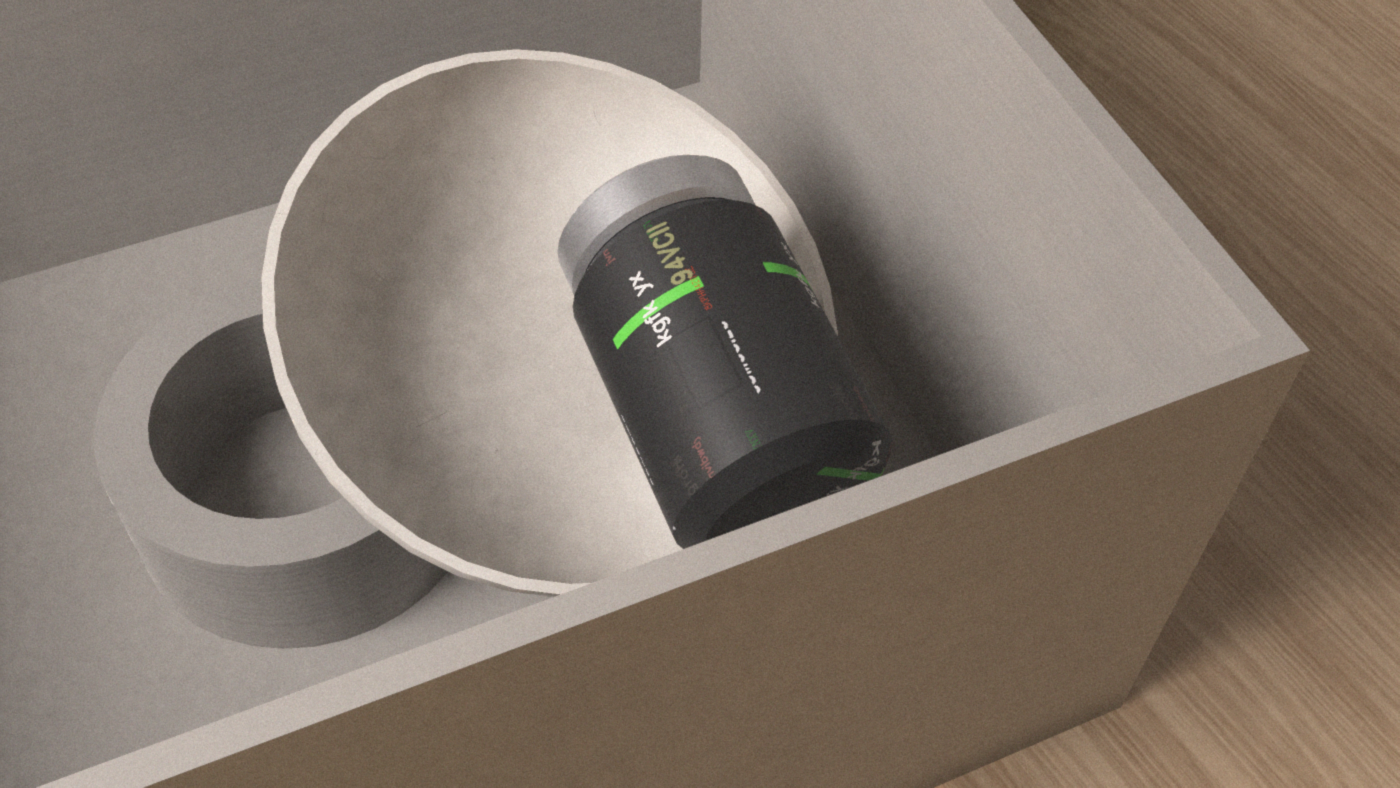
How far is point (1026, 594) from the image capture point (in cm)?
36.5

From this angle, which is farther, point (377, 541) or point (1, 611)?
point (1, 611)

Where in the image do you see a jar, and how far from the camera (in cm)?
(715, 349), 37.8 cm

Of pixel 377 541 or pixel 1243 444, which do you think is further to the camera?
pixel 377 541

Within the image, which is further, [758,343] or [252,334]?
[252,334]

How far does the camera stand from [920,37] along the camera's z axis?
0.431 meters

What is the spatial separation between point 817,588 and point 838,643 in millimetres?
30

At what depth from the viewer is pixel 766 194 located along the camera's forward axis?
0.462 m

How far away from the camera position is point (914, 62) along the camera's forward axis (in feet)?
1.441

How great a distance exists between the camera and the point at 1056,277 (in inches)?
15.87

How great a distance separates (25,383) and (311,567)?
0.157 m

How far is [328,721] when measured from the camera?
0.275 m

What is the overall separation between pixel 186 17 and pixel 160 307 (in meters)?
0.103

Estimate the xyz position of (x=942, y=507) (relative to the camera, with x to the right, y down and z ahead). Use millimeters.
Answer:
(48, 23, 312)

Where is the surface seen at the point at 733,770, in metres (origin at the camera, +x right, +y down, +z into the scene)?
(0.008, 0.090, 0.373)

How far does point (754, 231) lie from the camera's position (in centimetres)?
40.0

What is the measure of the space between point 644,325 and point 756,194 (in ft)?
0.305

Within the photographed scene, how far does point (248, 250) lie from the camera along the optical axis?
0.561m
